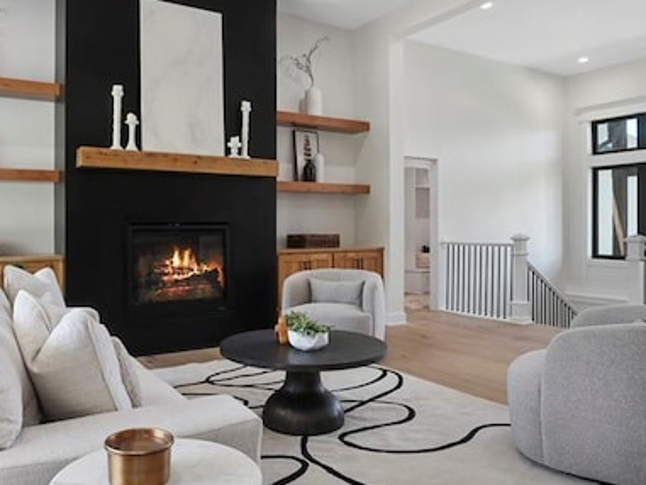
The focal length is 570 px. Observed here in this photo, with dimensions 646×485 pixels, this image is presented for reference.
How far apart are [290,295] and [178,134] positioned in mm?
1737

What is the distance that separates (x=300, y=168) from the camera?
6436 mm

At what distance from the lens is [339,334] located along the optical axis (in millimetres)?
3657

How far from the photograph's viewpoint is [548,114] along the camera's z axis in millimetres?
9215

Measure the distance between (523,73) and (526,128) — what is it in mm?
811

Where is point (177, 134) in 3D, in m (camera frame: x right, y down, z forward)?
(-1.28, -0.95, 4.94)

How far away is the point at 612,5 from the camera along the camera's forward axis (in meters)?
6.46

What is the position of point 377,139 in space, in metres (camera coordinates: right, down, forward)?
(0.60, -1.17, 6.62)

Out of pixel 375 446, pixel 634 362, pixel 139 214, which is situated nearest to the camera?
pixel 634 362

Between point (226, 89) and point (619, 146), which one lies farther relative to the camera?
point (619, 146)

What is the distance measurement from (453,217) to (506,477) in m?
5.60

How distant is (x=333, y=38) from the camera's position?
22.2 feet

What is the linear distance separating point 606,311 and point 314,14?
15.1ft

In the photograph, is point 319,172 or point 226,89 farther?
point 319,172

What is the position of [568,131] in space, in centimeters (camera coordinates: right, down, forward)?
(384, -175, 938)

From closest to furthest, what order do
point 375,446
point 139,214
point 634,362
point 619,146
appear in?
point 634,362 < point 375,446 < point 139,214 < point 619,146

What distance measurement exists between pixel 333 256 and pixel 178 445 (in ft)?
15.3

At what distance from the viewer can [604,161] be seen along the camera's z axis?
903cm

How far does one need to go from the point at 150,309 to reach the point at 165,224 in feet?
2.46

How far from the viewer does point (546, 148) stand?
9.19 metres

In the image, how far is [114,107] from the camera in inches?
182

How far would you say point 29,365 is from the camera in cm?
172

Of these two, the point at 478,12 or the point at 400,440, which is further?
the point at 478,12
